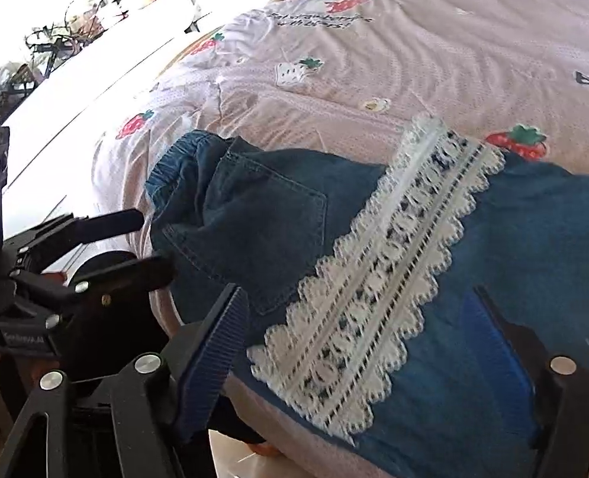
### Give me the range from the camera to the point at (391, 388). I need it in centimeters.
about 17.5 cm

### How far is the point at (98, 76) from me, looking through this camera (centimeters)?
about 115.7 cm

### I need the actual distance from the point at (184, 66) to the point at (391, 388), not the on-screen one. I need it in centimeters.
about 61.9 cm

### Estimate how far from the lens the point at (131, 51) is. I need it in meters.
about 1.212 m

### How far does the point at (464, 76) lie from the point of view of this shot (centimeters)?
about 32.4 cm

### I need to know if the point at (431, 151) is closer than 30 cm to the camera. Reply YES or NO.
YES

